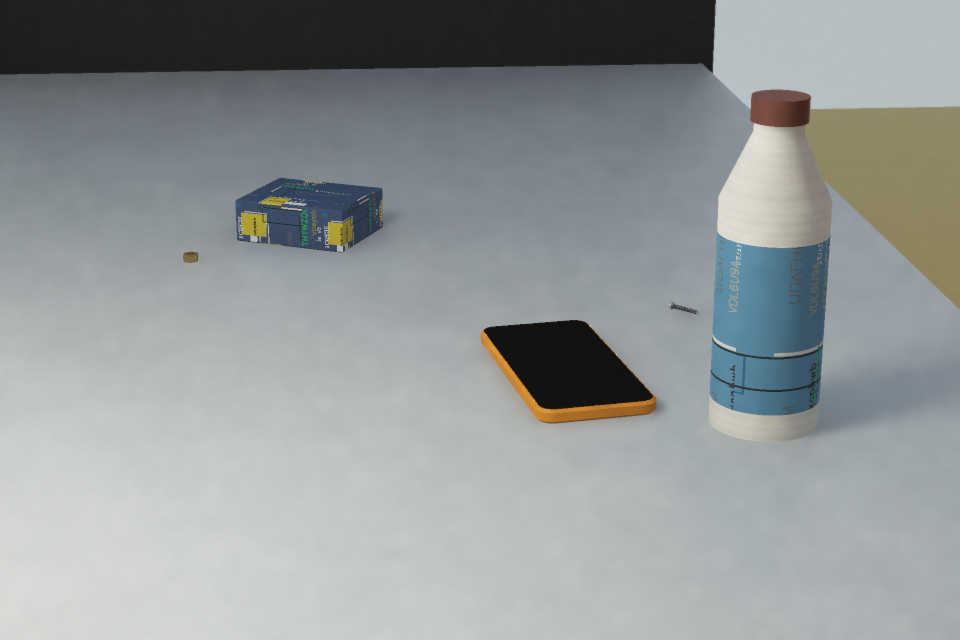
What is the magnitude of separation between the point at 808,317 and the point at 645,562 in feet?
0.61

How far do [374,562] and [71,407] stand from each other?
259 millimetres

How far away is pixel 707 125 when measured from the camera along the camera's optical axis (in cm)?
163.8

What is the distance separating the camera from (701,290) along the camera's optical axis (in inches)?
46.15

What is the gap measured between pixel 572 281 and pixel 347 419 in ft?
0.92

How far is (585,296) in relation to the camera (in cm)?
116.0

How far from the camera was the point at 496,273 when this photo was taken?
3.963ft

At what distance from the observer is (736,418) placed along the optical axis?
932 millimetres

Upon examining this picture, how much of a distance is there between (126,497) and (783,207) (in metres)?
0.36

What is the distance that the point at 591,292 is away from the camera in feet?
3.83

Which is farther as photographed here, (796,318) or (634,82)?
(634,82)

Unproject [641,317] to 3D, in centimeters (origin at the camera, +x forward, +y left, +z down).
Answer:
(112.0, -10.3, -0.2)

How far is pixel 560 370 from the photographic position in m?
1.01

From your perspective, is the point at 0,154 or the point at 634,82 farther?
the point at 634,82

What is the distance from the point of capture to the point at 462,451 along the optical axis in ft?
3.01

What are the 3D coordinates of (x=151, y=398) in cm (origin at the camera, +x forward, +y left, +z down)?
(98.9, 18.4, 4.4)

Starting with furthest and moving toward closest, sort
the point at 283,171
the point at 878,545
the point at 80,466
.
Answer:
the point at 283,171 → the point at 80,466 → the point at 878,545
